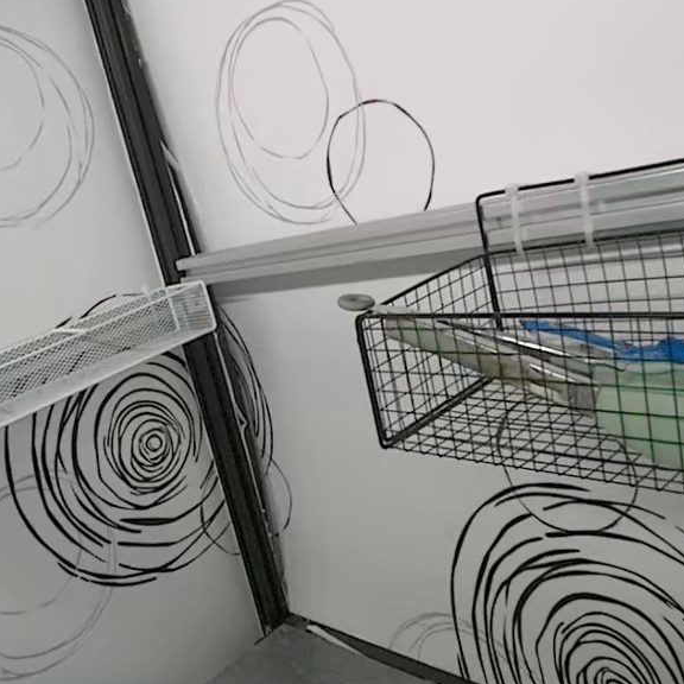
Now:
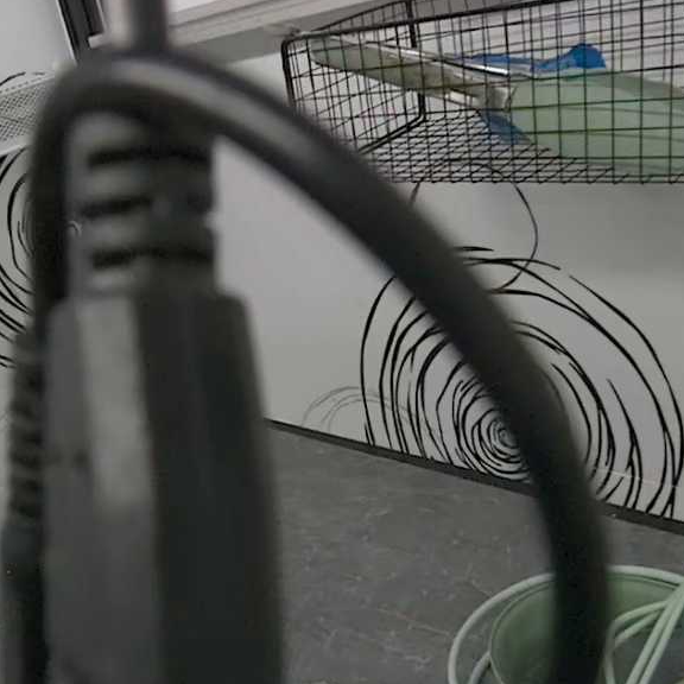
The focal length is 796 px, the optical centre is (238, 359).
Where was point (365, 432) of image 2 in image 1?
[458, 665]
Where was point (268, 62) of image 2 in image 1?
[349, 290]
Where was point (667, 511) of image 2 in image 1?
out of view
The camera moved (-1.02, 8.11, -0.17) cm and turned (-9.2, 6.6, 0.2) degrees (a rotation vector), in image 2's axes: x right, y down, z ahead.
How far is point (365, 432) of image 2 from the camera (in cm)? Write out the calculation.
Match in image 1: (458, 665)
Lens distortion: small, but non-square pixels can throw off triangulation
Estimated depth ≈ 87.4 cm
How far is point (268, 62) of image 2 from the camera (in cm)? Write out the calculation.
Match in image 1: (349, 290)
Lens distortion: small, but non-square pixels can throw off triangulation
Estimated depth ≈ 76.1 cm
